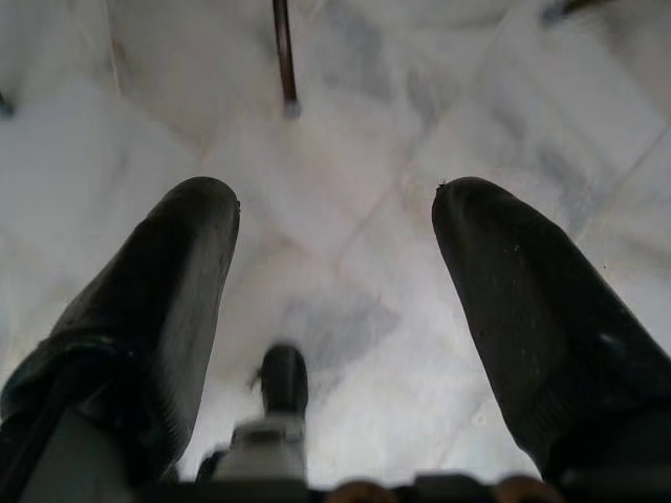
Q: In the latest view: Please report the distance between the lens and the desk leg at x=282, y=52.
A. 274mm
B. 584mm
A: B
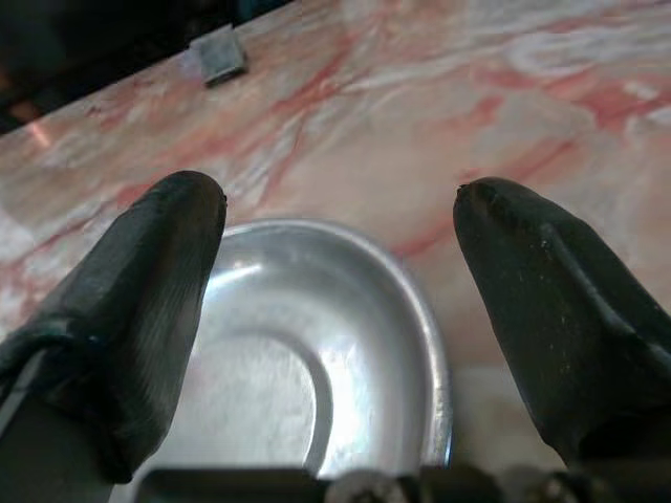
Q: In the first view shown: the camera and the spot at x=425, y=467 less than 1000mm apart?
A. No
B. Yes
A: B
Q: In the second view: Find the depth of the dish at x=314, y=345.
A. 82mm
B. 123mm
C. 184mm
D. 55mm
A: C
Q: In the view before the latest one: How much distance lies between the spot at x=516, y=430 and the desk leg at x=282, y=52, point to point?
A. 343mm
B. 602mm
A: B
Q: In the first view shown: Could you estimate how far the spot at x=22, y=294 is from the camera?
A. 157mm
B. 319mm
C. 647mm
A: C
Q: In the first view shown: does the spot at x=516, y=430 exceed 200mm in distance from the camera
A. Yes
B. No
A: B
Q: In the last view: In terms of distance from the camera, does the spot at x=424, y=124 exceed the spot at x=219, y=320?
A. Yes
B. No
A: A
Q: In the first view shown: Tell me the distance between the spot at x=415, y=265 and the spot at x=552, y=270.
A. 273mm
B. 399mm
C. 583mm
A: C
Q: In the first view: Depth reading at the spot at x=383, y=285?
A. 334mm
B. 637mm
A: B
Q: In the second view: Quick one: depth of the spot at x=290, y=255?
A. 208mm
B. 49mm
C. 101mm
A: A
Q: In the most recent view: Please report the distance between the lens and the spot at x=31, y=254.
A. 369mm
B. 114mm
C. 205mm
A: A
